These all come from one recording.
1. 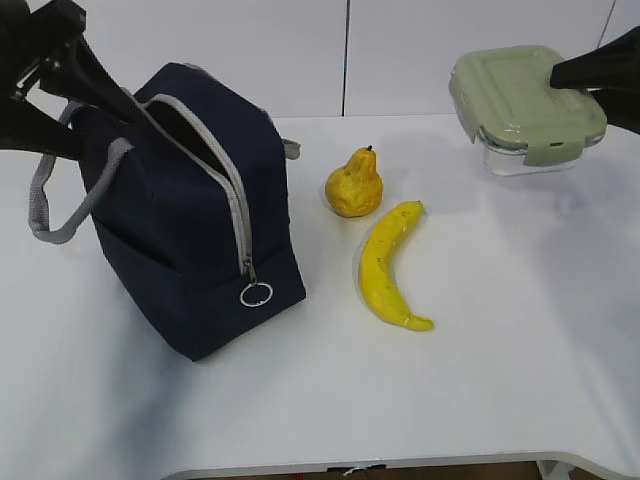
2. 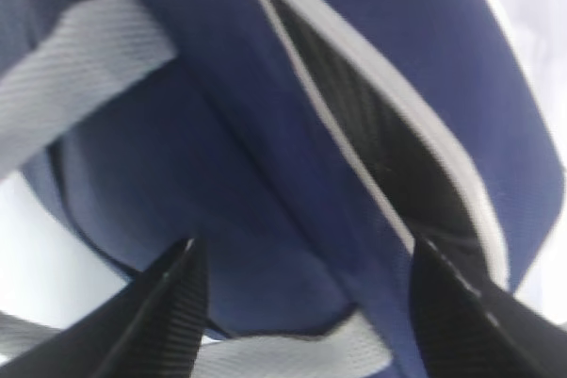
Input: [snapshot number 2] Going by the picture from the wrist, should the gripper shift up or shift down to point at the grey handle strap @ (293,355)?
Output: Down.
